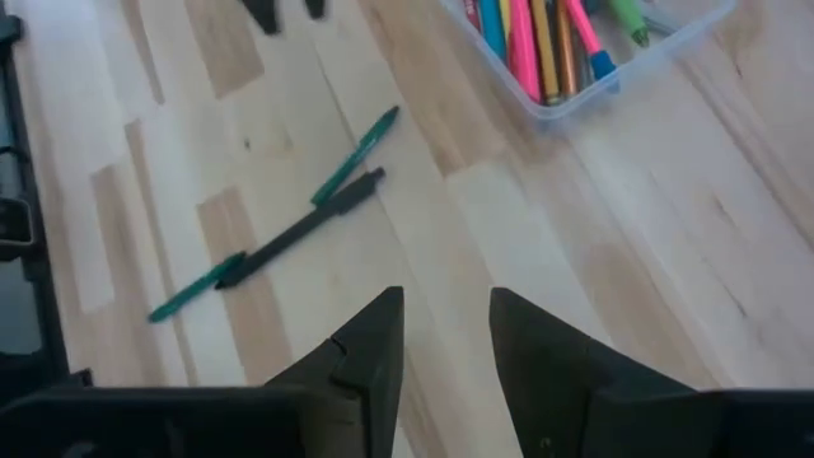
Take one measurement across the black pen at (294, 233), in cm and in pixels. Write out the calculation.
Physical size ≈ 14.6 cm
Opposite edges: (214, 287), (385, 173)
Size in pixels = √((385 − 214)² + (287 − 173)²) = 206 px
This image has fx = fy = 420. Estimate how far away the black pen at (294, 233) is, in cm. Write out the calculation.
Distance from the camera = focal length × physical size ÷ size in pixels = 420 × 14.6 ÷ 206 = 29.8 cm
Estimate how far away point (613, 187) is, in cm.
24.5
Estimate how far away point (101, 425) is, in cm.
3.6
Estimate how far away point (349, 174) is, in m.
0.29
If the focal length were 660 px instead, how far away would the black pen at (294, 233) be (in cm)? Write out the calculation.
Distance from the camera = focal length × physical size ÷ size in pixels = 660 × 14.6 ÷ 206 = 46.8 cm
